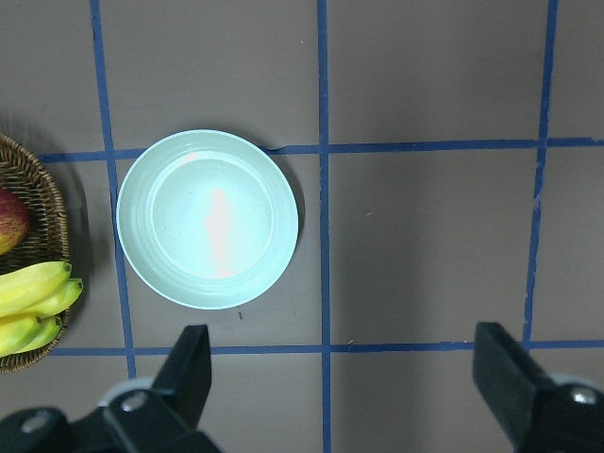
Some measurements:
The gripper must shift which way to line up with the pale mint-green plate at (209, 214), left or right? Left.
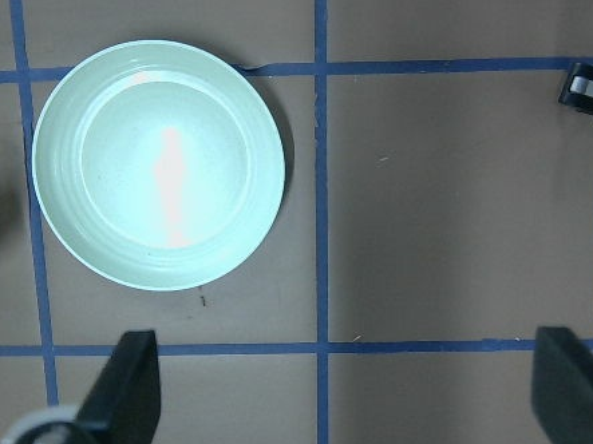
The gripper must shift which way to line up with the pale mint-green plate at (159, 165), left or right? Left.
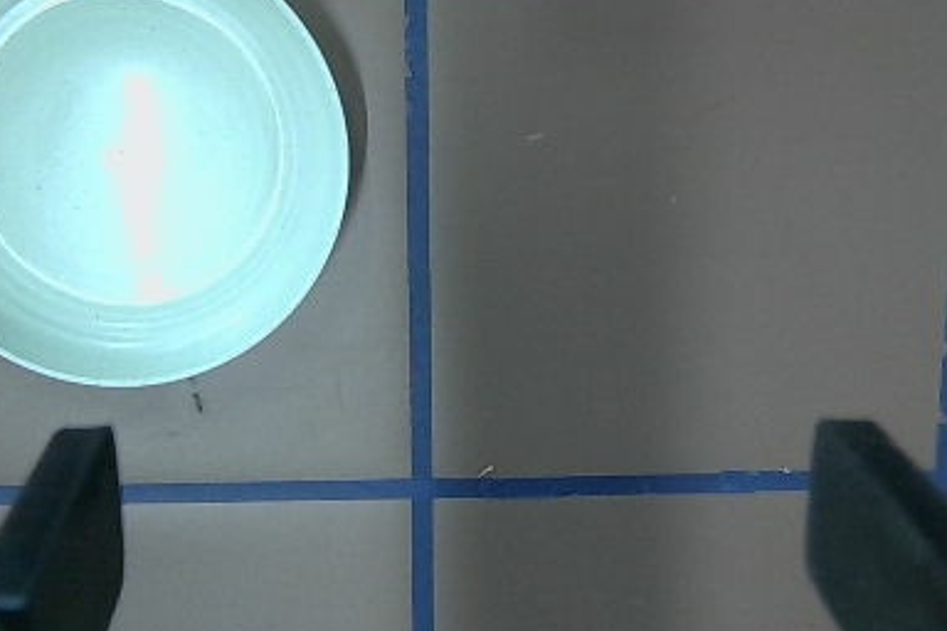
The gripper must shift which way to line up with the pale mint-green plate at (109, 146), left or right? Left.
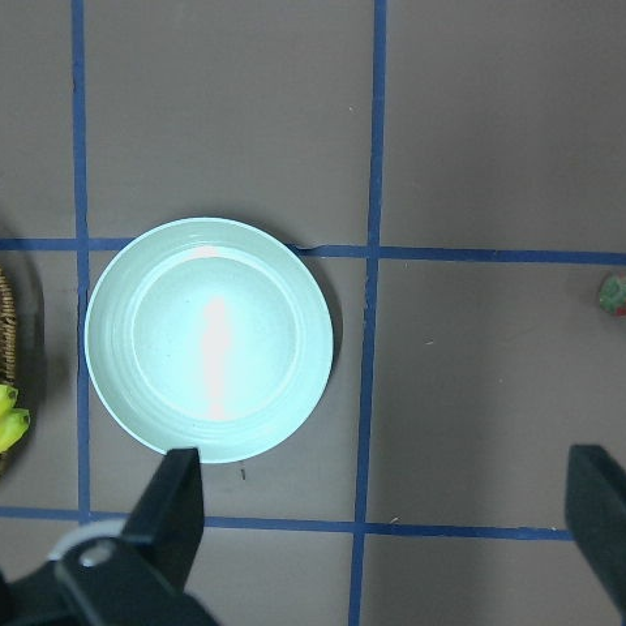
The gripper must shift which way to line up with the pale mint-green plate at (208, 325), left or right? Left.
